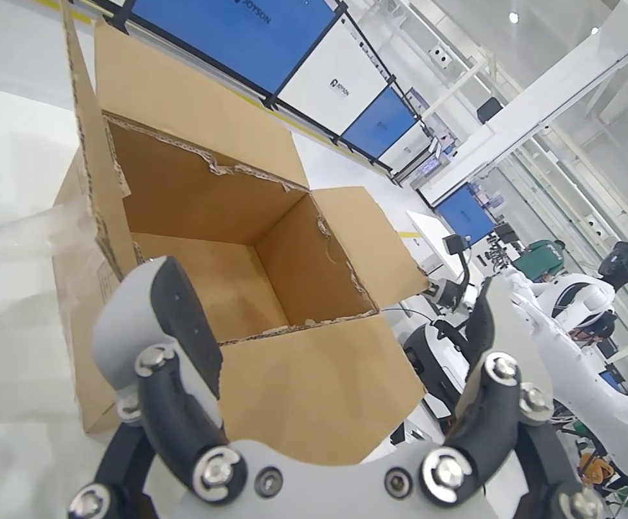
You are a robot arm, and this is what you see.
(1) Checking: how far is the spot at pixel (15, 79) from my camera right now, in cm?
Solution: Approximately 123.6 cm.
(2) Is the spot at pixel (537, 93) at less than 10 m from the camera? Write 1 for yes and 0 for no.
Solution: 1
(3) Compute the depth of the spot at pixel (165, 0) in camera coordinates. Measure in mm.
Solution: Approximately 2026 mm.
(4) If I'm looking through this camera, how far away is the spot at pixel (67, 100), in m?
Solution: Approximately 1.384 m.
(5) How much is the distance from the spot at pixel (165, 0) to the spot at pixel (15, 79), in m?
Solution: Approximately 1.279 m.
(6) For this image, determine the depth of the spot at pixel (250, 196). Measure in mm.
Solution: Approximately 463 mm.
